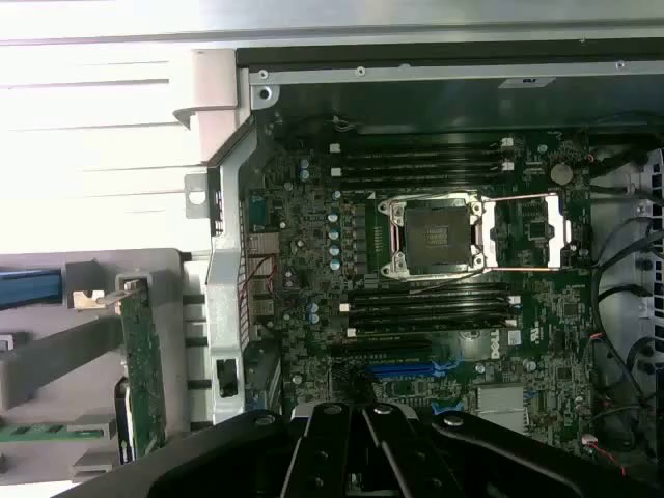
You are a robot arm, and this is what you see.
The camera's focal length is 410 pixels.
Input: Give me the depth of point (368, 335). Tell me briefly.
Output: The distance from the camera to point (368, 335) is 35.7 centimeters.
Input: Distance from camera to point (119, 82): does it exceed 23 centimeters? (Y/N)
Output: Y
Input: How far off is point (141, 25) from whoever took this picture? Tell me briefly.
Output: Measured from the camera, point (141, 25) is 36.2 centimeters away.
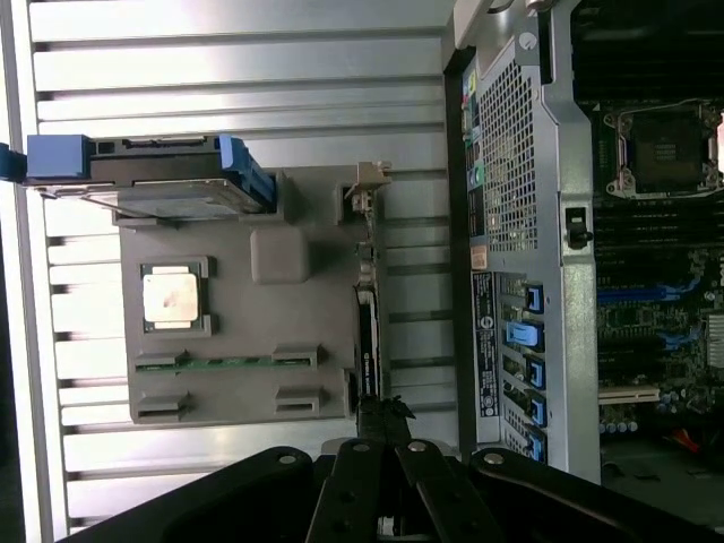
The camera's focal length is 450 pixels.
Input: Give me the depth of point (376, 182). Tell me briefly.
Output: The distance from the camera to point (376, 182) is 25.1 centimeters.
Input: Distance from camera to point (500, 330): does it exceed 60 centimeters? (Y/N)
Output: N
Input: How far off is point (233, 151) from whoever took this picture? Tell me briefly.
Output: Measured from the camera, point (233, 151) is 20.9 centimeters away.
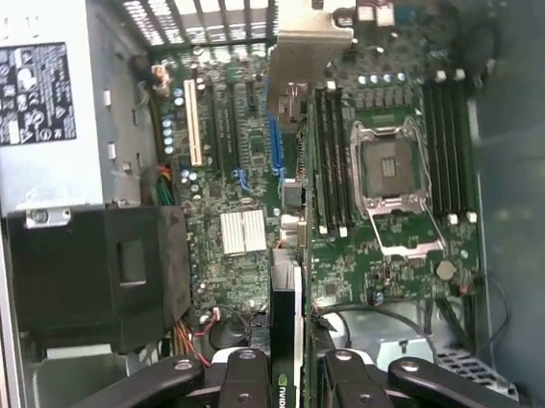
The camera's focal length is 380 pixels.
Input: Give me the depth of point (199, 116). Tell me briefly.
Output: The distance from the camera to point (199, 116) is 39.0 centimeters.
Input: Distance from camera to point (531, 230): does it exceed 62 centimeters? (Y/N)
Output: N
Input: How far off is point (231, 399) from whoever took this picture? Tell me briefly.
Output: Measured from the camera, point (231, 399) is 8.1 centimeters away.
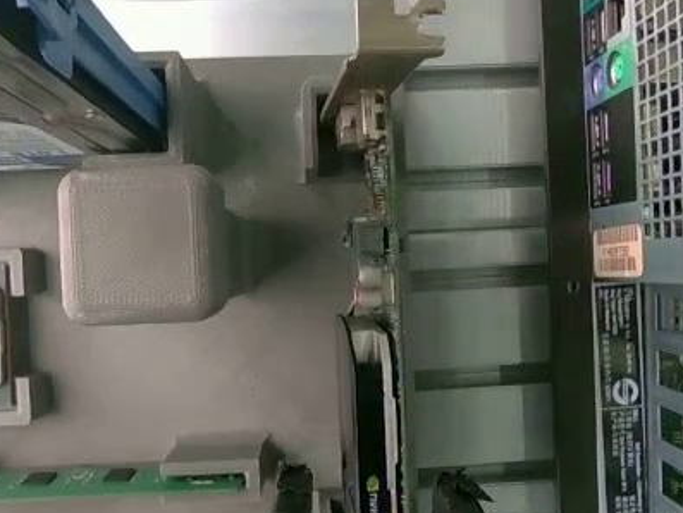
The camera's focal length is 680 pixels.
Input: Give me the depth of point (566, 221). Tell me briefly.
Output: The distance from the camera to point (566, 221) is 25.5 centimeters.
Input: Distance from camera to point (112, 66): does it exceed 8 centimeters? (Y/N)
Output: Y
Input: How far off is point (98, 265) from whoever took this picture? Tell me briefly.
Output: Measured from the camera, point (98, 265) is 12.2 centimeters away.
